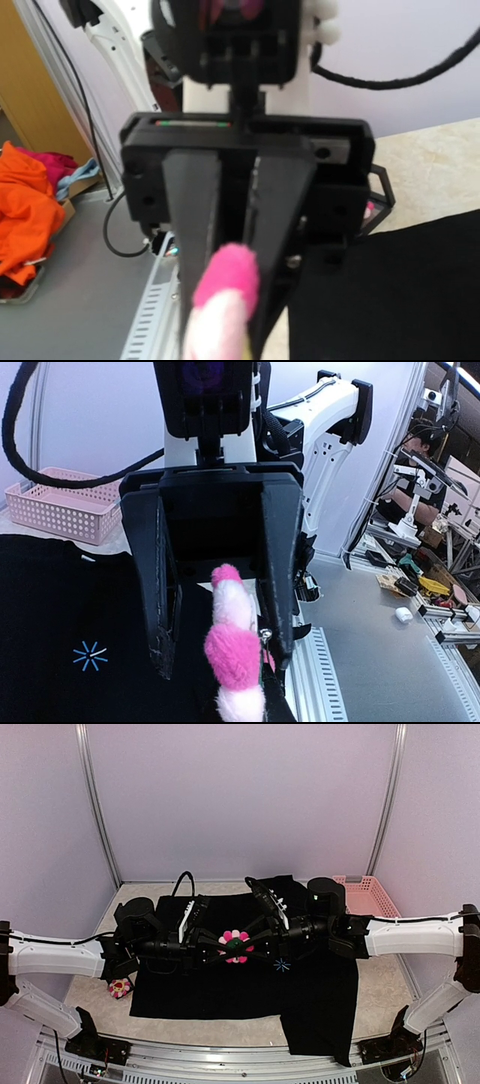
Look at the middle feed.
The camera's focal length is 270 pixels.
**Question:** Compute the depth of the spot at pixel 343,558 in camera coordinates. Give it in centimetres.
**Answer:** Somewhere near 78.8 centimetres.

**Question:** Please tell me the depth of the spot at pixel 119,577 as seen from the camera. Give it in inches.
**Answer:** Looks like 18.1 inches.

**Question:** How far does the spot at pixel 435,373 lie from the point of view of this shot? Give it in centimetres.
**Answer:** The spot at pixel 435,373 sits about 255.6 centimetres away.

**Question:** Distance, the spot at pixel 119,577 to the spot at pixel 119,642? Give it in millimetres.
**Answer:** It comes to 148 millimetres.

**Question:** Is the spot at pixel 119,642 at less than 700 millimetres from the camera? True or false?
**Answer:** True

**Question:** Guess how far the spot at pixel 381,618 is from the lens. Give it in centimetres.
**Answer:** 57.5 centimetres, roughly.

